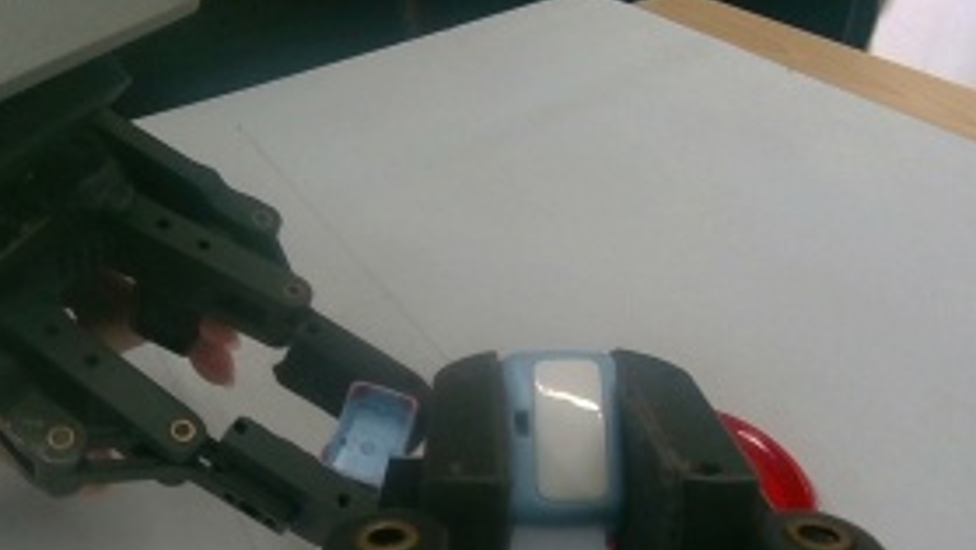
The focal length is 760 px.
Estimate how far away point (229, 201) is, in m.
0.188
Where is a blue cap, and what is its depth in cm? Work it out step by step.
Location: (372, 429)
Opposite edges: (355, 476), (391, 389)
Span in pixels = sqrt((391 - 355)^2 + (476 - 389)^2) = 94 px
Physical span: about 2.3 cm
Depth = focal length * physical span / span in pixels = 760 * 2.3 / 94 = 18.6 cm
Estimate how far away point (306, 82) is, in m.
0.481
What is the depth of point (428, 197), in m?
0.375
